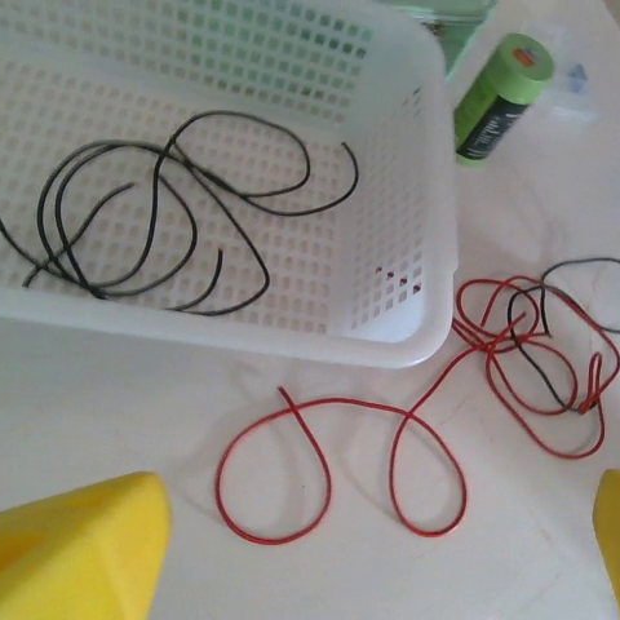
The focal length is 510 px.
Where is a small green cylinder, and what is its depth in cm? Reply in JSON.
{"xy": [519, 70], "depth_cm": 38.2}
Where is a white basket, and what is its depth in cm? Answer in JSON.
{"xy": [60, 74], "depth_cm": 36.0}
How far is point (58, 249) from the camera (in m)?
0.313
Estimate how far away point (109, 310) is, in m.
0.217
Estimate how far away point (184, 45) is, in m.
0.362
